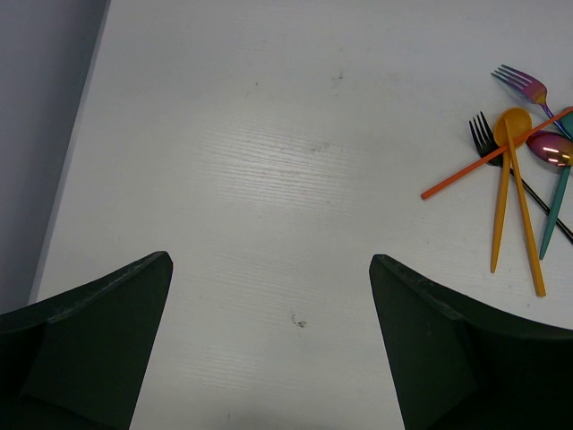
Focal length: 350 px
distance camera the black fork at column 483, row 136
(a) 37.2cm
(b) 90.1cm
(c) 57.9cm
(a)
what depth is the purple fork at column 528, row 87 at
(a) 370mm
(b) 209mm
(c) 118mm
(a)
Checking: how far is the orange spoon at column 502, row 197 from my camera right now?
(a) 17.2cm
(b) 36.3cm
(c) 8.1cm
(b)
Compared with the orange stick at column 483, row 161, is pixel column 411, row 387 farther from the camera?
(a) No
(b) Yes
(a)
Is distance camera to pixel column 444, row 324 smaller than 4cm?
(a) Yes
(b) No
(b)
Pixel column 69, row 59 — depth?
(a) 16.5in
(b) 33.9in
(a)
